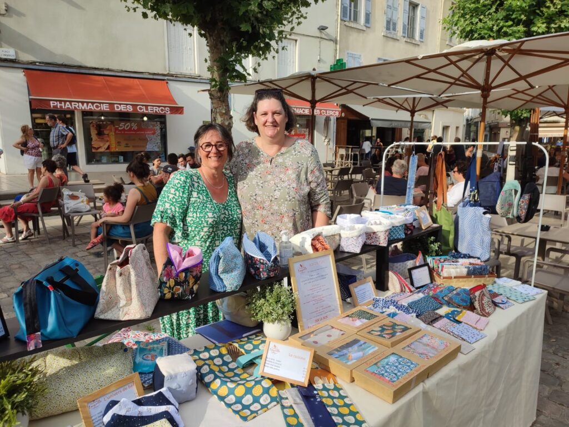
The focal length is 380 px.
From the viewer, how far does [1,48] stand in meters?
10.9

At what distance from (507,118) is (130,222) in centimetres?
3190

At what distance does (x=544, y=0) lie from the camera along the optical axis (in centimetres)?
1070

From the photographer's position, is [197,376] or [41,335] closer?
[41,335]

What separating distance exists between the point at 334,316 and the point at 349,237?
453mm

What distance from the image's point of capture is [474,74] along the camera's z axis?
593 cm

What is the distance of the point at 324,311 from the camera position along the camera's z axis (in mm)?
2008

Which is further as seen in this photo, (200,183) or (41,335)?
(200,183)

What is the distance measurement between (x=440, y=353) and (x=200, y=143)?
1.55 meters

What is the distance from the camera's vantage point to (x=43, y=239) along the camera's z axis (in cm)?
661

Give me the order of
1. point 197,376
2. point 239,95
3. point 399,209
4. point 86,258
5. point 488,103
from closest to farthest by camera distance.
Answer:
point 197,376 → point 399,209 → point 86,258 → point 488,103 → point 239,95

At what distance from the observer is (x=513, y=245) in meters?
6.46

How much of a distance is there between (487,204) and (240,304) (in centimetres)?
282

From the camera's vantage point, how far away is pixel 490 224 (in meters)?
4.97

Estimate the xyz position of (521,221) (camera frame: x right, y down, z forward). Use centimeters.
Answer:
(215, 7, 348)

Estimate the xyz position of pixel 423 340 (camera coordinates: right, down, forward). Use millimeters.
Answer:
(657, 599, 1813)

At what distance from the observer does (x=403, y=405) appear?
1.48 metres

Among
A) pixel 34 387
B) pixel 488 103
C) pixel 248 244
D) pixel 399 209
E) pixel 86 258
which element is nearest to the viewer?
pixel 34 387

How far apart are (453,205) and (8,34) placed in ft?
41.8

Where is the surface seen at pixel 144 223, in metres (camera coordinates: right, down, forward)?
(-1.85, 0.14, 5.07)

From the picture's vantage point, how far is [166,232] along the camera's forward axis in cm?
202

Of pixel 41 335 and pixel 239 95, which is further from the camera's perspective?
pixel 239 95

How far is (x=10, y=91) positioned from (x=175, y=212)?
12319mm
